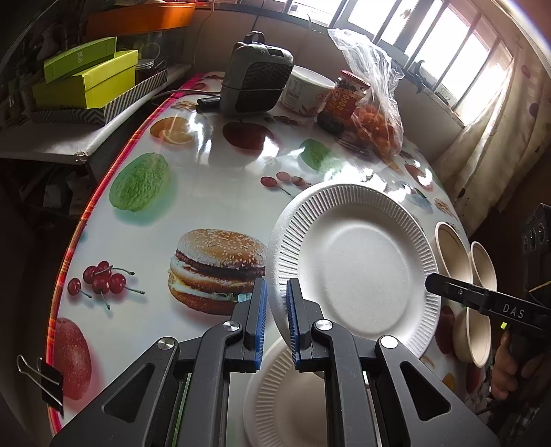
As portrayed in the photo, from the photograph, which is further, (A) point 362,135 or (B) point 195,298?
(A) point 362,135

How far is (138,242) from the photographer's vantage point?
0.564 feet

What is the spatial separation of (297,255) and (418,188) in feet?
1.447

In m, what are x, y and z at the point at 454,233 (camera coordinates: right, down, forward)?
(0.320, 0.005, 0.273)

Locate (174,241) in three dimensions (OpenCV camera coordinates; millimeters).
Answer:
(-94, 10, 185)

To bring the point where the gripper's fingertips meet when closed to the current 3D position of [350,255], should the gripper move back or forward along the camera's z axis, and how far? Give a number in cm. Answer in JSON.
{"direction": "forward", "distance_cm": 3.4}

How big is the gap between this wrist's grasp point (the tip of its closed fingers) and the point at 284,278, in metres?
0.008

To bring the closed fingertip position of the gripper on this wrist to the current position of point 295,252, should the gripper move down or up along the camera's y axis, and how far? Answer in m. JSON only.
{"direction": "up", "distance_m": 0.020}

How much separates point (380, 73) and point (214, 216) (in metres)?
0.497

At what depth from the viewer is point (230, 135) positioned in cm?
29.1

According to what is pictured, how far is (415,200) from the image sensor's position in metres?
0.374

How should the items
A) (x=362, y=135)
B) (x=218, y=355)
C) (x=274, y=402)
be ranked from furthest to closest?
(x=362, y=135)
(x=274, y=402)
(x=218, y=355)

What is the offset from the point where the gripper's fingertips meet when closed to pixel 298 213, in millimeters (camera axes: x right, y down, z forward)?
(18, -48, 25)

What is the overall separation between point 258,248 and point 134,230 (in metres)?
0.127

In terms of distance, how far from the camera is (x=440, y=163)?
2.111 feet

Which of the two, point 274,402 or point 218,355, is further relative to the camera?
point 274,402

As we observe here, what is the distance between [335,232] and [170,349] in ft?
0.481

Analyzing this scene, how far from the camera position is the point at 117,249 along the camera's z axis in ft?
0.527

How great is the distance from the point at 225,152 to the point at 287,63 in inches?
7.36

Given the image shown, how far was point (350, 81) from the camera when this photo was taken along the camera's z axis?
11.95 inches

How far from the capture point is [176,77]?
41.9 centimetres

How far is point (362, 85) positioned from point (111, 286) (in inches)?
18.84

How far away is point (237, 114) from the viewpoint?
315 millimetres

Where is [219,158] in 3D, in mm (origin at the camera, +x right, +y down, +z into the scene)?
(-71, -94, 258)

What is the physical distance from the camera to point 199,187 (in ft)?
0.738

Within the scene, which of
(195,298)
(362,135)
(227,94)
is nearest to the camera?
(195,298)
